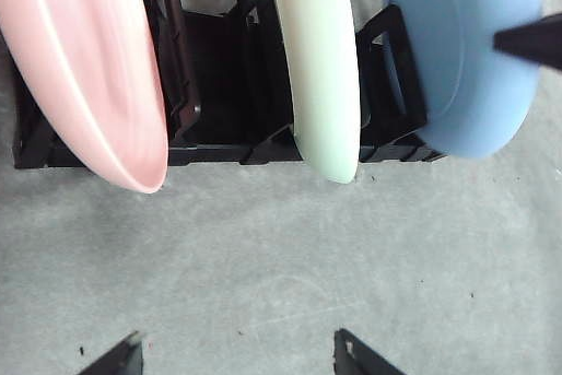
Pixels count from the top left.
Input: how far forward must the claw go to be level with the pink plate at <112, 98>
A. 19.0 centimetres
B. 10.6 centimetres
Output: A. 19.0 centimetres
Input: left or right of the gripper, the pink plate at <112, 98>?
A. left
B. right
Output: A. left
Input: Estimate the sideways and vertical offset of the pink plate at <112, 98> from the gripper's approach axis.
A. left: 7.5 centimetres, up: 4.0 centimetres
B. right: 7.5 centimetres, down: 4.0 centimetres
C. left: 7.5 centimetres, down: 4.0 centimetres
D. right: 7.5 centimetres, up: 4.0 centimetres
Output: A. left: 7.5 centimetres, up: 4.0 centimetres
